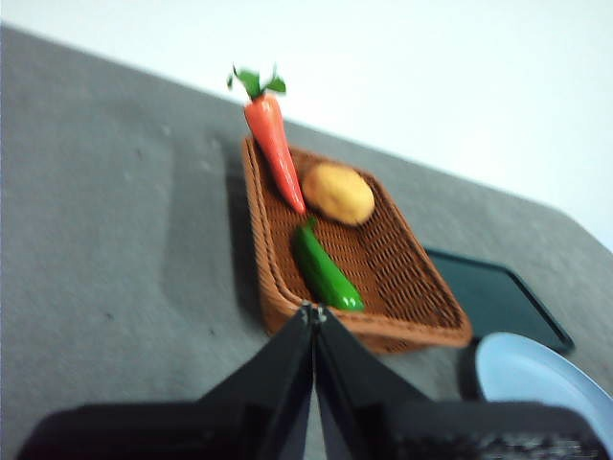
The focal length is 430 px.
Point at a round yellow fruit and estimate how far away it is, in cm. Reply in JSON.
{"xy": [337, 192], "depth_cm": 50.1}
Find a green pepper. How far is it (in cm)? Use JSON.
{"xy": [324, 271], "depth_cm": 39.2}
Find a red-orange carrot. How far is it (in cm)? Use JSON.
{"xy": [272, 149], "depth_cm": 49.1}
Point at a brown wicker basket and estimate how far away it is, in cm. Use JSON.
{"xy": [420, 309], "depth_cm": 41.5}
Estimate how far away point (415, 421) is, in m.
0.054
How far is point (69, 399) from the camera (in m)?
0.252
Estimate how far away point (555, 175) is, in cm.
106.1
